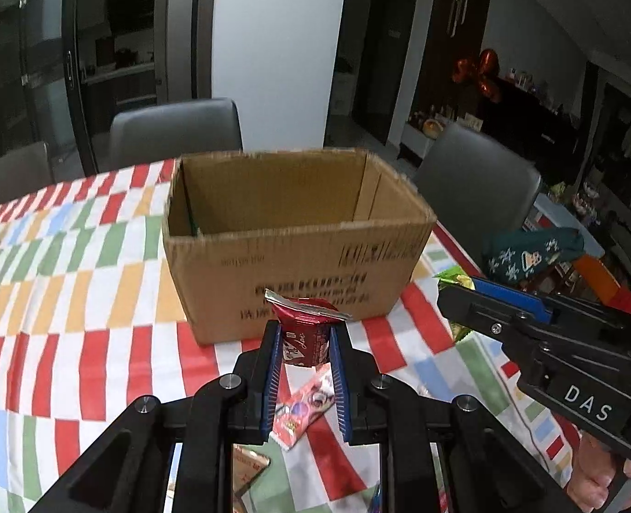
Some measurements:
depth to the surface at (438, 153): 788 mm
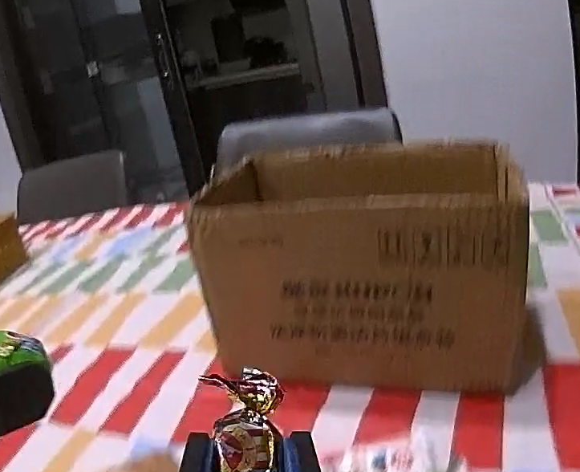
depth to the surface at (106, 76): 1805 mm
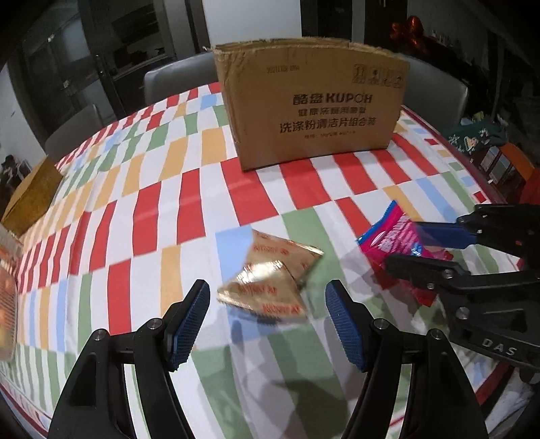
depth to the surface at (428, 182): 228 mm
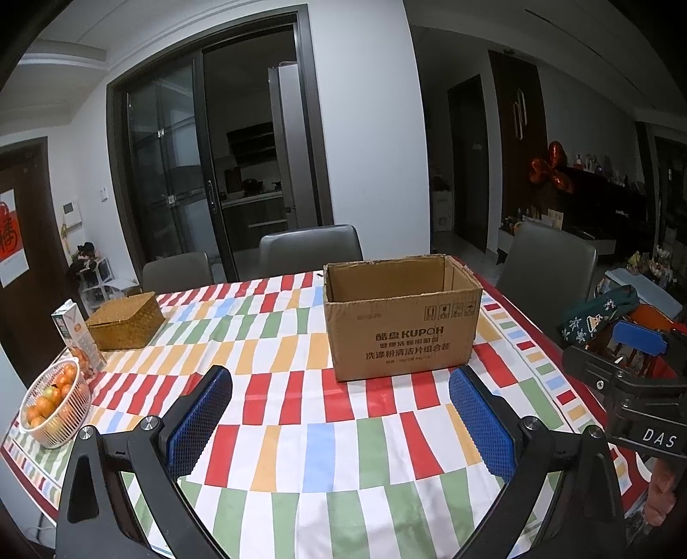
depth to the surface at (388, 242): 1593 mm
